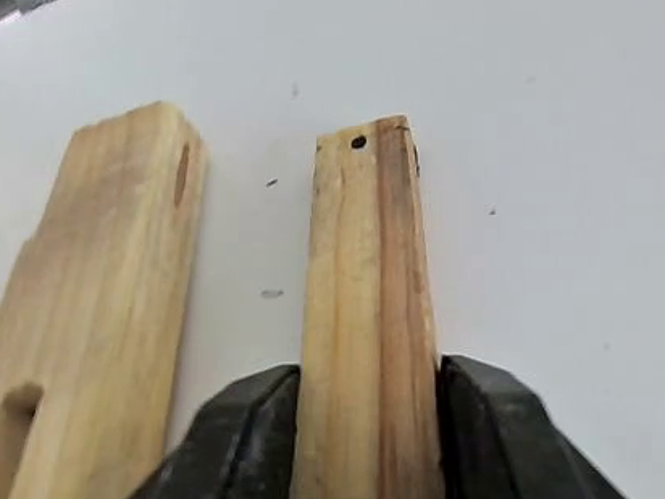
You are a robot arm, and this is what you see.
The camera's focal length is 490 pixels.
Q: Given the surface at 488,459 and the short crossbar at 367,377, return the one closer to the camera.
A: surface at 488,459
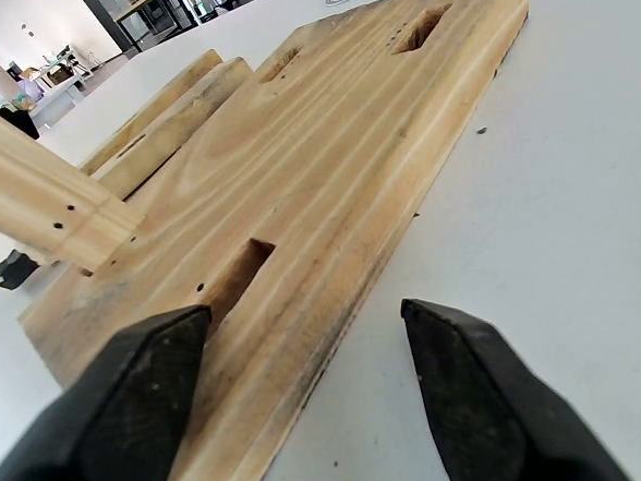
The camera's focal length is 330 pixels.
Q: Given the surface at 234,182 and the seat board at 333,149, return the one closer to the camera.
A: seat board at 333,149
